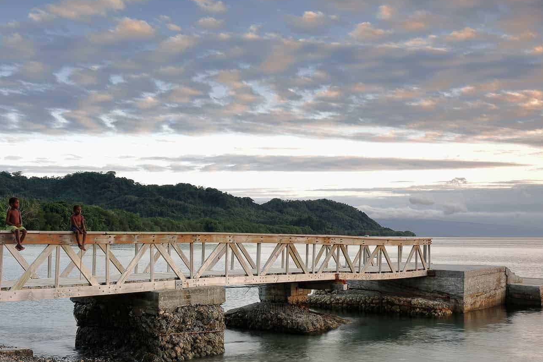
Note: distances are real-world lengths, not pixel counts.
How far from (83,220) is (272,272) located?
29.1 ft

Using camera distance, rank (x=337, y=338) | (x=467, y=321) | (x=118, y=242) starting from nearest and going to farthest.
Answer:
1. (x=118, y=242)
2. (x=337, y=338)
3. (x=467, y=321)

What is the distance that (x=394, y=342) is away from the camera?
19.8 m

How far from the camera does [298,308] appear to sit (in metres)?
21.0

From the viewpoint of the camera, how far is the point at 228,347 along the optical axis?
17377 mm

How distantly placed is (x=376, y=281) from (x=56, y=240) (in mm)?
17254

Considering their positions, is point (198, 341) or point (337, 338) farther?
point (337, 338)

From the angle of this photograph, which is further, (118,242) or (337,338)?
(337,338)

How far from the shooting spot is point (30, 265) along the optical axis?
13051mm

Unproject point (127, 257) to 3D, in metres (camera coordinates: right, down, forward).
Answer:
(-16.10, 8.63, 64.08)

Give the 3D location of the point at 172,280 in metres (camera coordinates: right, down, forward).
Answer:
(-2.73, 2.74, 15.82)

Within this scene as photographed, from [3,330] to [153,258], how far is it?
7473mm

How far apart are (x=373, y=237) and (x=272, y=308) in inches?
212

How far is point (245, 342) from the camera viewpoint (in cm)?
1840

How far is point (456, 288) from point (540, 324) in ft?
11.8

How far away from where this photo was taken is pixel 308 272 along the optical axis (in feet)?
67.7

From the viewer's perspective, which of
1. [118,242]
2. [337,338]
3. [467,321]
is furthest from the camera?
[467,321]

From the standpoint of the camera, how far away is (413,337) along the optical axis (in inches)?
827

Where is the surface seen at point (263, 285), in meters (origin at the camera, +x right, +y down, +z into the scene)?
(-0.30, 4.01, 22.08)

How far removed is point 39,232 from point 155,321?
3.79m

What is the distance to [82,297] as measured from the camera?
1577cm

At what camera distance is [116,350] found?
50.5 ft

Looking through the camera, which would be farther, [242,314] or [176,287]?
[242,314]
